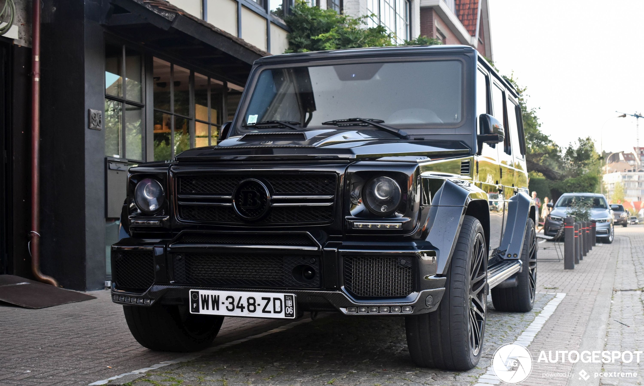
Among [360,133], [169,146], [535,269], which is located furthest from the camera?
[169,146]

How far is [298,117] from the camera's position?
17.1 ft

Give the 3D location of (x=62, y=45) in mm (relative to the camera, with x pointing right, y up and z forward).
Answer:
(-3239, 1844, 8648)

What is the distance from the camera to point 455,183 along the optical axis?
4195mm

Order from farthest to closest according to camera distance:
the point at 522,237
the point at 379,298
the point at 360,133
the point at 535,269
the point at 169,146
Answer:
the point at 169,146, the point at 535,269, the point at 522,237, the point at 360,133, the point at 379,298

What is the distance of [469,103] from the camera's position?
5.09 meters

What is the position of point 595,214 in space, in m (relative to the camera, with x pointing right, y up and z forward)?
(9.38, -0.75, 23.78)

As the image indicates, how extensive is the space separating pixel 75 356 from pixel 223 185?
1.97 m

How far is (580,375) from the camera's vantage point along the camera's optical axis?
4.42 meters

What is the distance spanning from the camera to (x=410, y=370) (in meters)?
4.31

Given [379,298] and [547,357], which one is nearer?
[379,298]

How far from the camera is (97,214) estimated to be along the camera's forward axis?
28.7 ft

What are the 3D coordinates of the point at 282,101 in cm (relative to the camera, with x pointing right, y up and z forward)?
(-31, 71, 541)

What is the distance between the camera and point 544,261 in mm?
15688

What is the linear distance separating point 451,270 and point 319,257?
82cm

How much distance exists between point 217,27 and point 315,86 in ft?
20.5

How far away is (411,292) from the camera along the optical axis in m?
3.67

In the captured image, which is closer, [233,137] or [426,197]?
[426,197]

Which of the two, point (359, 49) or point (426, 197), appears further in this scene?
point (359, 49)

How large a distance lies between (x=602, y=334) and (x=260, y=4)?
9875 millimetres

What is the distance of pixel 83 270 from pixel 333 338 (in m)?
4.24

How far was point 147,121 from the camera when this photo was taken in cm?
1023

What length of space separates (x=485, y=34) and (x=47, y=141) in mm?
33839
